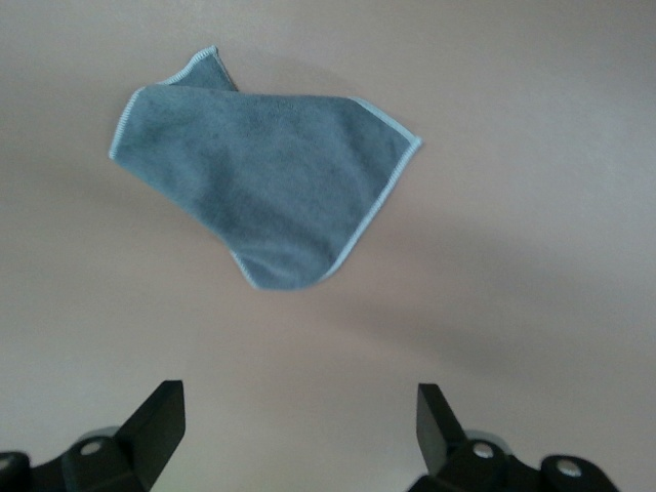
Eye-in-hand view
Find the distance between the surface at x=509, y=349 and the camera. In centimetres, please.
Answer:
43.2 centimetres
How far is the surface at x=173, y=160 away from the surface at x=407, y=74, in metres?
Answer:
0.229 metres
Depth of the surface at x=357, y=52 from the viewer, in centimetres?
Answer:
34.5 centimetres
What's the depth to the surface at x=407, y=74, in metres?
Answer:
0.349 metres
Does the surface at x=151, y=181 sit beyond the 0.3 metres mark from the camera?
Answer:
yes
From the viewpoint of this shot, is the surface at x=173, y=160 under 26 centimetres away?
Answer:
no
